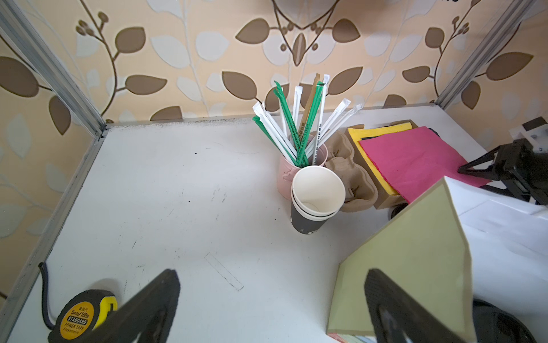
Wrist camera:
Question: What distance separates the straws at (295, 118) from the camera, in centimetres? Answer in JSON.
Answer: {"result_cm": 38.1}

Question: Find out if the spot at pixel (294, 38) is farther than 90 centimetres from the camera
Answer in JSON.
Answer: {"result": false}

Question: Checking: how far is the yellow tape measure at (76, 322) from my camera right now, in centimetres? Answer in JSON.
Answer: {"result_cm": 27.2}

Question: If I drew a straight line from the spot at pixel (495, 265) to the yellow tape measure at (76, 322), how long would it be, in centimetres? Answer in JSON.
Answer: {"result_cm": 53.8}

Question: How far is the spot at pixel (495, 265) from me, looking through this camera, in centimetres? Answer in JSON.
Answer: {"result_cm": 20.7}

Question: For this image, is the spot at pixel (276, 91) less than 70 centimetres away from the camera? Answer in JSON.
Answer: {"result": true}

